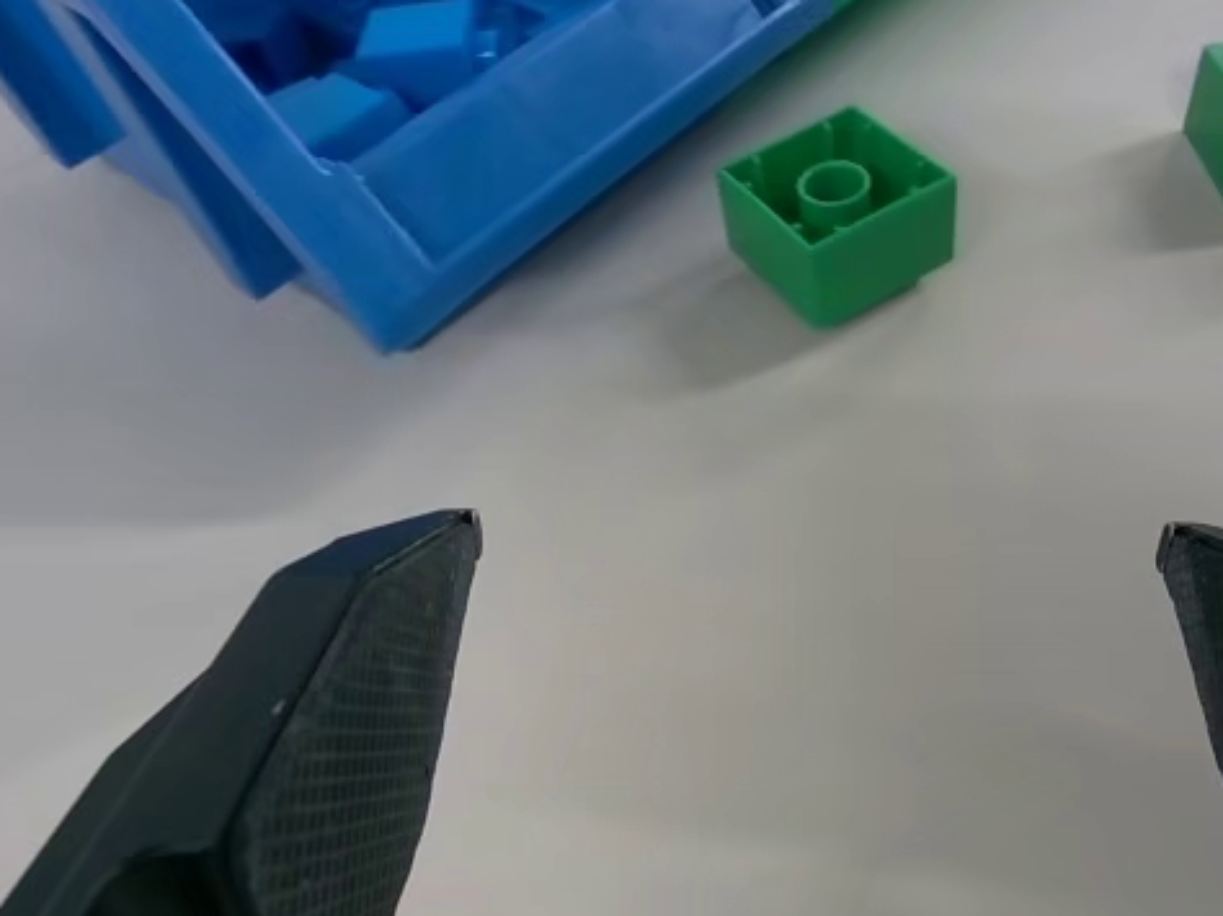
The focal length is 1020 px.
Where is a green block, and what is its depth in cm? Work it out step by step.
Position in the image: (839, 212)
Edge pixels: (748, 263), (940, 167)
Apparent size = sqrt((940 - 748)^2 + (263 - 167)^2) = 215 px
Real size: about 4.0 cm
Depth = focal length * real size / apparent size = 1020 * 4.0 / 215 = 19.0 cm
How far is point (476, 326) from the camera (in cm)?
20.4
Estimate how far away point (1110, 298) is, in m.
0.183
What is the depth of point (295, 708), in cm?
6.4
